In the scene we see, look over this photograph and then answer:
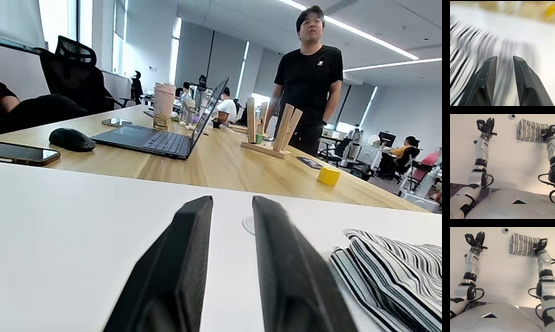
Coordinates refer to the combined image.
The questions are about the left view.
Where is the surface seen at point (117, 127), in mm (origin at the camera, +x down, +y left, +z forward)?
(-168, 344, 668)

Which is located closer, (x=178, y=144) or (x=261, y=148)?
(x=178, y=144)

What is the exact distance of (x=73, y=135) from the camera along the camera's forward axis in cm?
41.2

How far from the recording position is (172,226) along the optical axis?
0.071 metres

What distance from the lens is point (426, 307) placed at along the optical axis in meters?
0.170

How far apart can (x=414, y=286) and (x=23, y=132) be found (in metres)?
0.684

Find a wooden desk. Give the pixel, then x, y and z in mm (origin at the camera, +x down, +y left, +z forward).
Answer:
(228, 162), at (-49, -8, 593)

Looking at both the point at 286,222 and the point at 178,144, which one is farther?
the point at 178,144

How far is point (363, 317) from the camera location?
0.604ft

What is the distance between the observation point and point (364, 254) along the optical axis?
0.719 feet

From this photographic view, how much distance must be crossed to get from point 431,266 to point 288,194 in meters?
0.261

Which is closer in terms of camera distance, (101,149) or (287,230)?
(287,230)

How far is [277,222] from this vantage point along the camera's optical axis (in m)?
0.072

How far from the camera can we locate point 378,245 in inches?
8.93

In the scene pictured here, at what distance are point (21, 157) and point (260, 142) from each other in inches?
31.22

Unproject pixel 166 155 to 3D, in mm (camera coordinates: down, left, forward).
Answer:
(-61, 144, 510)

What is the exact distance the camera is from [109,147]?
46.7cm

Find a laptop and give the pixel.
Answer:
(162,135)

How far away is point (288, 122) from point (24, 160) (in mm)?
759
